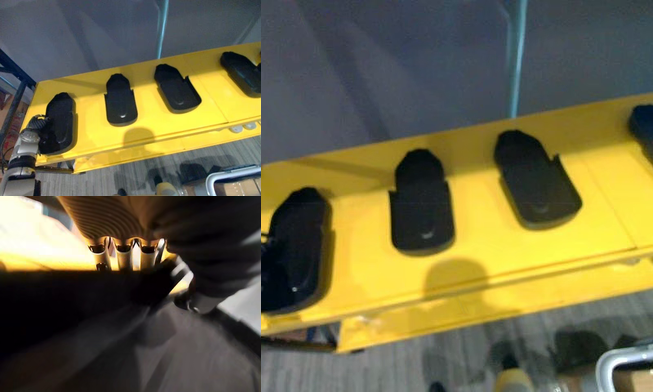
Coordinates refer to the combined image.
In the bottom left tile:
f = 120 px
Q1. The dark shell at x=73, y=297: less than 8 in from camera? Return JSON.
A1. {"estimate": true}

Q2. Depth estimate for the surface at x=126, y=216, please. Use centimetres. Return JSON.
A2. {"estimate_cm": 7.1}

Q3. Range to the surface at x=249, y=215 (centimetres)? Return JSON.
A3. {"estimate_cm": 4.6}

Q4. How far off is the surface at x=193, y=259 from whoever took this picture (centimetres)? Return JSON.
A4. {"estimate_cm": 7.5}

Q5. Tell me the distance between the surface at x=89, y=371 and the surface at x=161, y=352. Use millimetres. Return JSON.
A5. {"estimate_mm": 79}

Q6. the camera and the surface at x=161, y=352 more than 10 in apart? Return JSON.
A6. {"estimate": false}

